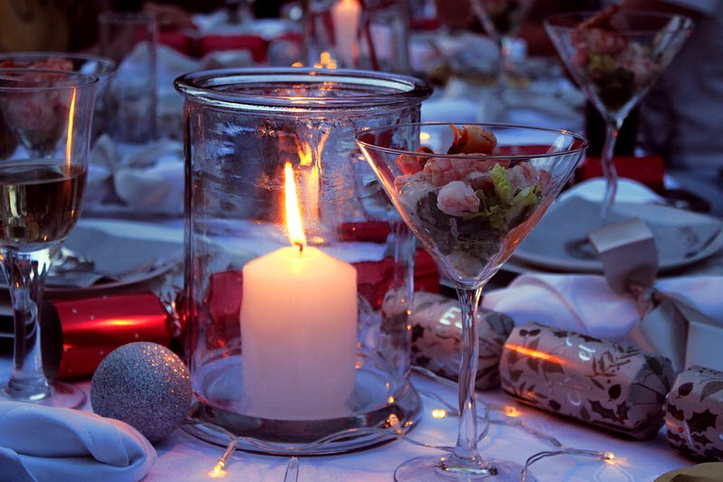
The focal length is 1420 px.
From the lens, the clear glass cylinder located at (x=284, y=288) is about 0.82 metres away.
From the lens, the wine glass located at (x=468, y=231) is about 0.75 metres away.
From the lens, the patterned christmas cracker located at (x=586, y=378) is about 0.84 metres away.
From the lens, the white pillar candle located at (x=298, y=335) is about 0.83 metres away.
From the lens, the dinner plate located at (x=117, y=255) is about 1.06 metres away.
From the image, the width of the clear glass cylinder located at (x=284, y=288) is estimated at 0.13 metres.
